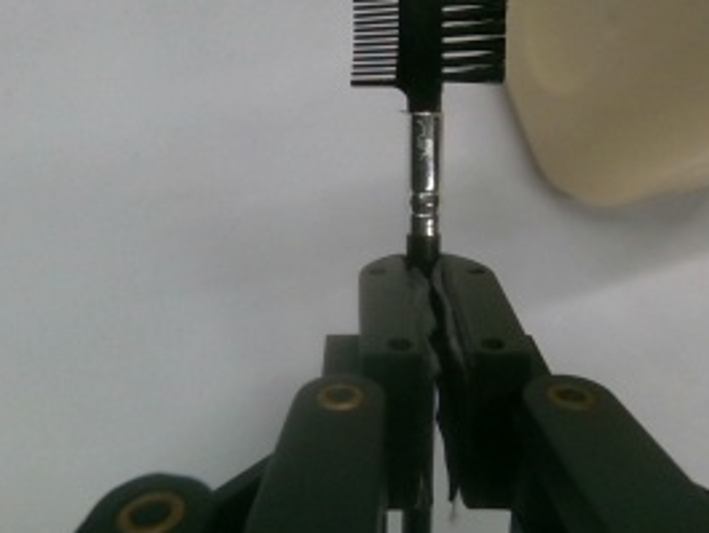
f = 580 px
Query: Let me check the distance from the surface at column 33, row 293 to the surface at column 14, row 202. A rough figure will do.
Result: about 1 in
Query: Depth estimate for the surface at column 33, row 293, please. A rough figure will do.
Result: about 6 in
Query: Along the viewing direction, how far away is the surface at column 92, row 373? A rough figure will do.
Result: about 6 in
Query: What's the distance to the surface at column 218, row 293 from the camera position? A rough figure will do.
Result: about 6 in
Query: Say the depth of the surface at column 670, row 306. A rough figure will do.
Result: about 7 in
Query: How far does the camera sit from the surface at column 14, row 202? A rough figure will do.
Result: about 6 in
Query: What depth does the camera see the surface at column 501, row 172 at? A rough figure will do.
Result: about 7 in
